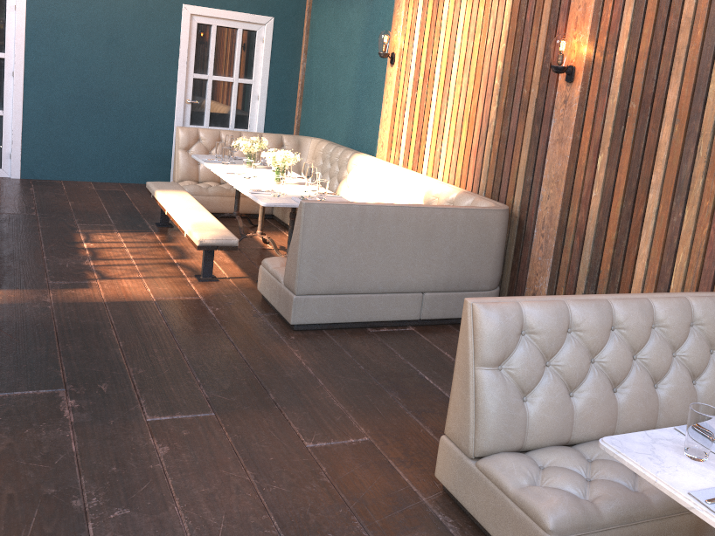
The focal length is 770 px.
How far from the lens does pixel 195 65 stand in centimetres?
947

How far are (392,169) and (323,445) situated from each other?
12.9 ft

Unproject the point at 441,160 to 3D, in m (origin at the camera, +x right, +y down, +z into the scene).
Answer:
(0.73, -0.94, 6.67)

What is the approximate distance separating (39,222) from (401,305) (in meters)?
3.73

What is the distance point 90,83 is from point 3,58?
0.94 m

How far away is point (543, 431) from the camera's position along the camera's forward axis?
3161 millimetres

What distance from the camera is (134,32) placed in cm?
904

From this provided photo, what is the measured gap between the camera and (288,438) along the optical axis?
3.66 metres

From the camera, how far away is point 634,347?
11.1 ft

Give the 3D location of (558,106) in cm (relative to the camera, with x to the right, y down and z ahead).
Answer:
(140, -112, 525)

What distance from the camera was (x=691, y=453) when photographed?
2355 mm

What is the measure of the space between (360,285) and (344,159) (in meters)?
3.18

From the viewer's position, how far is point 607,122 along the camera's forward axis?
4803 millimetres

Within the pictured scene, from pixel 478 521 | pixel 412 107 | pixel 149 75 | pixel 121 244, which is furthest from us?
pixel 149 75

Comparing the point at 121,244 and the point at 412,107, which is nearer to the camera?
the point at 121,244

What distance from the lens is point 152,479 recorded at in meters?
3.21

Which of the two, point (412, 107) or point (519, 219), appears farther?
point (412, 107)

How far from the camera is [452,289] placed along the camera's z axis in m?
5.45

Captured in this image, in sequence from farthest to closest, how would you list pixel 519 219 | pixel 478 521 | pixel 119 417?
1. pixel 519 219
2. pixel 119 417
3. pixel 478 521

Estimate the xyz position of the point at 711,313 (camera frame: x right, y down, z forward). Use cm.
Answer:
(165, 21, 356)

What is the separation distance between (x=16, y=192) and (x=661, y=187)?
6.60m

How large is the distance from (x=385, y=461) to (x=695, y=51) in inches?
109

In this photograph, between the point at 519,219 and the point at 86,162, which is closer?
the point at 519,219
